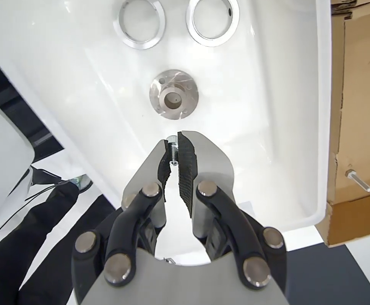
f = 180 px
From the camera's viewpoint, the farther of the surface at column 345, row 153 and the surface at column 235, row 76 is the surface at column 345, row 153.
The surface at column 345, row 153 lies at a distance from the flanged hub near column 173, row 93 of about 10.5 inches.
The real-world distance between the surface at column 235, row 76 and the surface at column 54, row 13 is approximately 7.5 inches.
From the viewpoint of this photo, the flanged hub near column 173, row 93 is 7.7 inches away.
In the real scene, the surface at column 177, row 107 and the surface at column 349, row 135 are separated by 9.6 inches, point to point.
